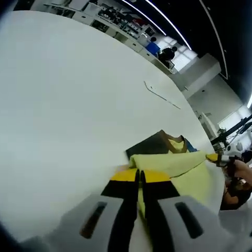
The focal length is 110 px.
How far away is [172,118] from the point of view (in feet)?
1.221

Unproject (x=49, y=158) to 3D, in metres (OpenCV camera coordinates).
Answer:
(-0.085, 0.035, 0.097)

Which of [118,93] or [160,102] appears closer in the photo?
[118,93]

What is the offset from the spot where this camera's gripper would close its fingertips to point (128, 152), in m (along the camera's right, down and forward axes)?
(-0.008, -0.007, 0.043)

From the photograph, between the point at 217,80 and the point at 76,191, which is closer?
the point at 76,191

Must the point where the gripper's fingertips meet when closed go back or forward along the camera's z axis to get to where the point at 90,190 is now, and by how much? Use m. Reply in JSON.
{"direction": "back", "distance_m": 0.020}

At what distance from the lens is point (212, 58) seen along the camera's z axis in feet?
8.583

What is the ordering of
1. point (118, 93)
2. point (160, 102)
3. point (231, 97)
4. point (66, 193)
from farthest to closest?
point (231, 97)
point (160, 102)
point (118, 93)
point (66, 193)

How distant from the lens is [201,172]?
0.284 metres

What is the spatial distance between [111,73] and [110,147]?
8.83 inches

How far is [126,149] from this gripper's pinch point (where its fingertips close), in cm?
4.9

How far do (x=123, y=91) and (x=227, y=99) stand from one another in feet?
16.865

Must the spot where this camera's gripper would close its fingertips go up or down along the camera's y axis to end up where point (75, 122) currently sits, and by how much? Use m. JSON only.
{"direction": "up", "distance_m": 0.052}

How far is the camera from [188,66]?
4042 millimetres

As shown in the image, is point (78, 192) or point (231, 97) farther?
point (231, 97)

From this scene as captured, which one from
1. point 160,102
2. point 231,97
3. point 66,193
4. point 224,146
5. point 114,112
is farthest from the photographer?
point 231,97

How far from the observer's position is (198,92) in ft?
13.417

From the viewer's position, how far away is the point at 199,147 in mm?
413

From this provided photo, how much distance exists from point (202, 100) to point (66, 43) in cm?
519.6

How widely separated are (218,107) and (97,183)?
5114mm

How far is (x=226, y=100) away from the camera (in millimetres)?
3108

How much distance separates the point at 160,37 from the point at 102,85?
7260mm

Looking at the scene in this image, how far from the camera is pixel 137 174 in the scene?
0.105 m

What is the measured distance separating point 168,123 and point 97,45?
424 mm

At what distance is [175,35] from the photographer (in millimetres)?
4184

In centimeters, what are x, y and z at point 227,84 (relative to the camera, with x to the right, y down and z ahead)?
(434.2, -182.8, 300.0)

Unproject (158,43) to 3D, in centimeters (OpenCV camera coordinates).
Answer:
(174.6, -483.8, 497.9)
